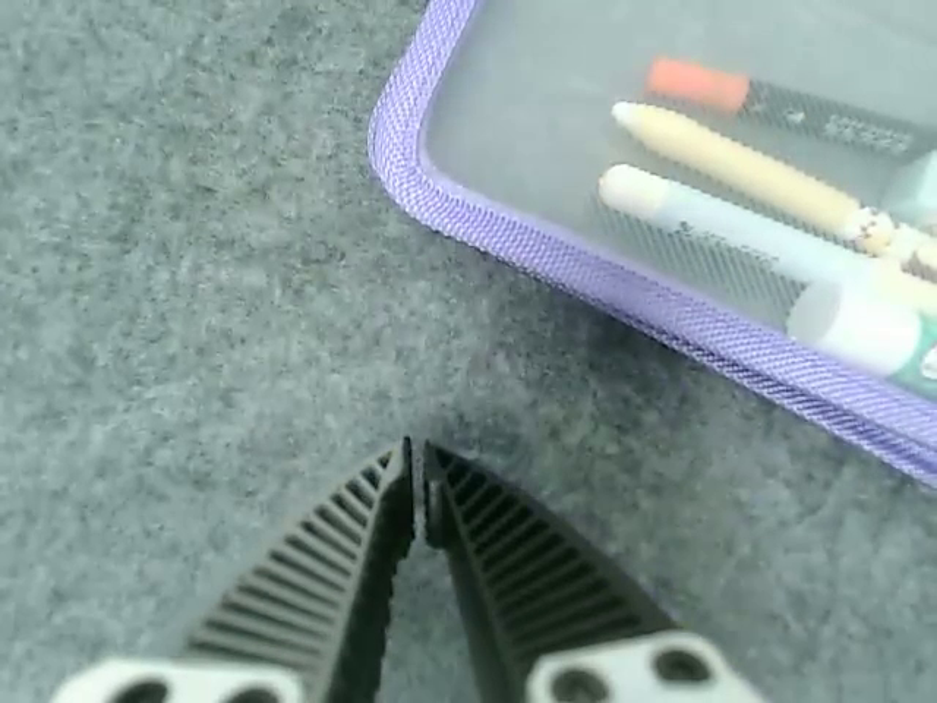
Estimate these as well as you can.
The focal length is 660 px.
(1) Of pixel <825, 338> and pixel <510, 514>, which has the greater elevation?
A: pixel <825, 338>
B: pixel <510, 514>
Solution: B
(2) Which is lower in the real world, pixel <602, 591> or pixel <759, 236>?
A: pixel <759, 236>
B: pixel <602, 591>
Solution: A
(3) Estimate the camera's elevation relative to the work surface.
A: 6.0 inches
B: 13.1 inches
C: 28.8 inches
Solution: A
